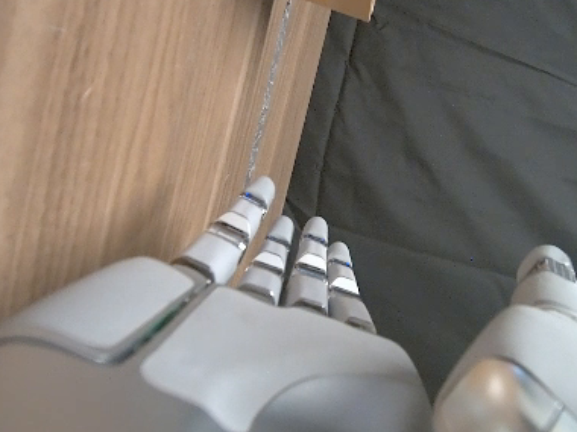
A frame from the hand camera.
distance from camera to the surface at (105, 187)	16.9 cm
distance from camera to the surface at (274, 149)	44.8 cm
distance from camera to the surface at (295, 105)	50.8 cm
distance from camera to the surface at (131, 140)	17.7 cm
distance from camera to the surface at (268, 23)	31.2 cm
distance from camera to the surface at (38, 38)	12.2 cm
